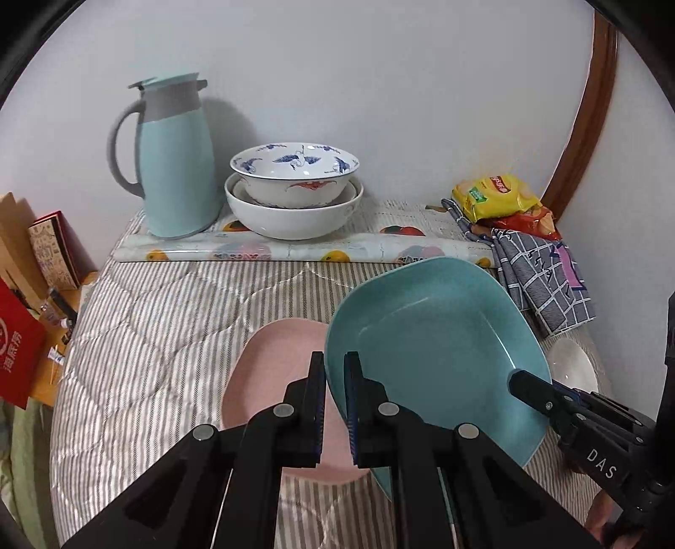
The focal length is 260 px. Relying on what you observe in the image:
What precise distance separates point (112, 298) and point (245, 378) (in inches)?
9.16

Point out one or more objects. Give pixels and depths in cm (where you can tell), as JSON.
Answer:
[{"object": "striped quilted cloth", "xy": [169, 321], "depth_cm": 25.6}, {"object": "white glossy bowl", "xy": [572, 365]}, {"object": "teal rounded-square plastic plate", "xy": [435, 351], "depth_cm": 15.5}, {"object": "grey handle", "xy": [113, 150]}, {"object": "larger plain white bowl", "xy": [293, 216], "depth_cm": 28.2}, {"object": "pink rounded plastic plate", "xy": [274, 372], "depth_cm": 23.5}]

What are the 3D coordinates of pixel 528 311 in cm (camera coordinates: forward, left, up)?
(34.8, -33.1, -2.9)

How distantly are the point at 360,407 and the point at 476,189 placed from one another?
511 millimetres

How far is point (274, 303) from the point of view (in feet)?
0.962

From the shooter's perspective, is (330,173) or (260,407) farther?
(330,173)

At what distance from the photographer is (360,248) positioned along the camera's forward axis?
1.115ft

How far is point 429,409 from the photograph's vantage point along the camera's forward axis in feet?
0.450

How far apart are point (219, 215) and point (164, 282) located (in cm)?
15.5

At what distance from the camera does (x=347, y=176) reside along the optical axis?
0.986 ft

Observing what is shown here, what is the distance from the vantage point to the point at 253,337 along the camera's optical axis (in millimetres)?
234

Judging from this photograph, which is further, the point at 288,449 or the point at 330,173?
the point at 330,173

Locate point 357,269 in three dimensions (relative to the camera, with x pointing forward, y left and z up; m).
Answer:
(0.347, -0.032, 0.033)

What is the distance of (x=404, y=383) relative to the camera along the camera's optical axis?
0.468 ft

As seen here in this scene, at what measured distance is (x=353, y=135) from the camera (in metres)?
0.395

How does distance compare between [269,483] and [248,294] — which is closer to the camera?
[269,483]

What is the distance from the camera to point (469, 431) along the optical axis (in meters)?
0.063

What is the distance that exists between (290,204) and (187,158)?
0.159 m
